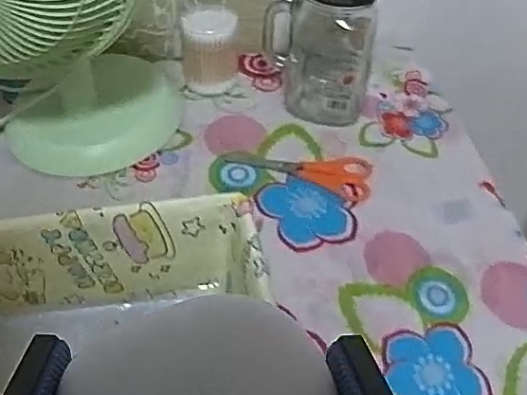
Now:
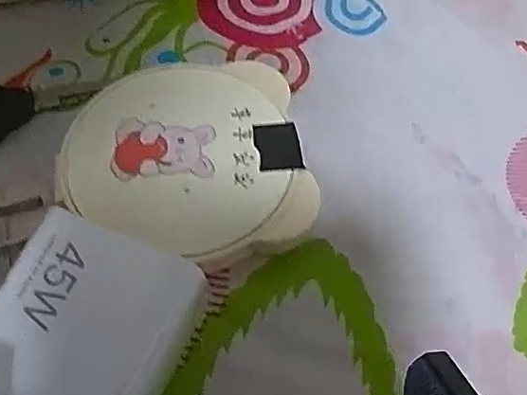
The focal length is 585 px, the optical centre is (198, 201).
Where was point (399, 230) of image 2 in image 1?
out of view
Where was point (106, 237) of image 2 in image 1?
out of view
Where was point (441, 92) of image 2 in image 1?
out of view
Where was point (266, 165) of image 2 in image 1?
out of view
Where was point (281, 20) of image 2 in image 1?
out of view
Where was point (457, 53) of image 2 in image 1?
out of view
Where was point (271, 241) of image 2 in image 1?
out of view
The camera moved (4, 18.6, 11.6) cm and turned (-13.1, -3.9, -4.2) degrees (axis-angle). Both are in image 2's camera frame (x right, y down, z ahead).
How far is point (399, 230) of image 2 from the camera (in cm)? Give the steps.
Same point in image 1: out of view, so can't triangulate
Depth by eye: about 16.8 cm
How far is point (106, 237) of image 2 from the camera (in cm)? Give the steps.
Same point in image 1: out of view, so can't triangulate
Depth by eye: about 14.4 cm
